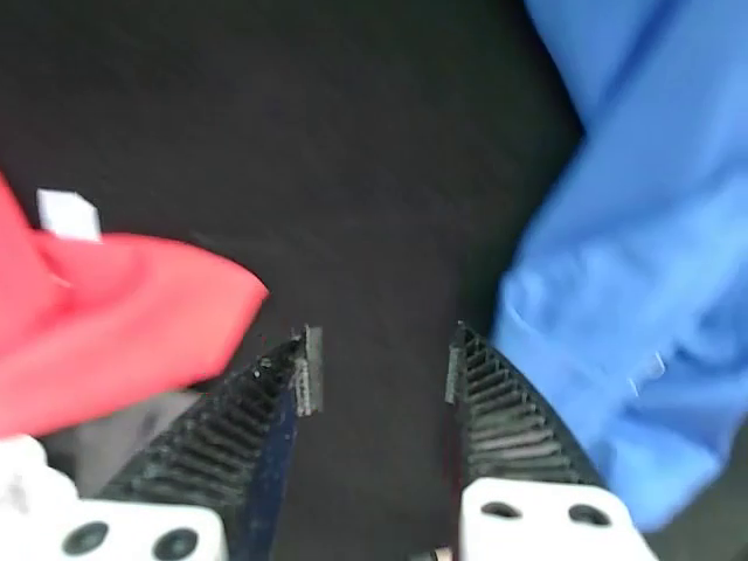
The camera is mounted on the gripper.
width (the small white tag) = 2.1 centimeters
